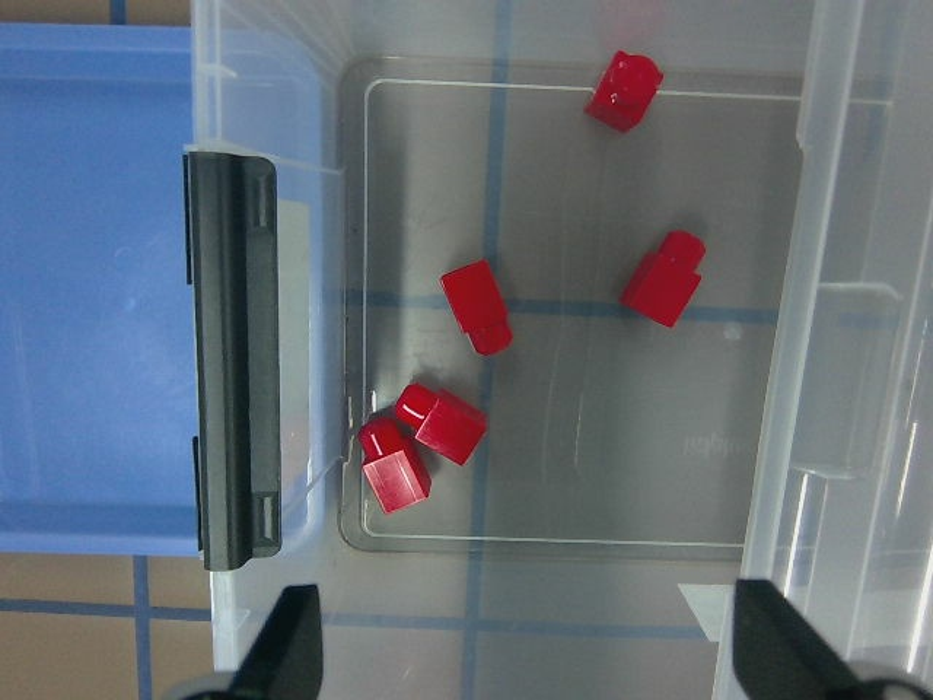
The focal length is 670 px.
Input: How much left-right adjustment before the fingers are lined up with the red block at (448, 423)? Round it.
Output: left: 0.03 metres
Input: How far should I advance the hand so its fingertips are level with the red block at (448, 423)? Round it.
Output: 0.26 metres
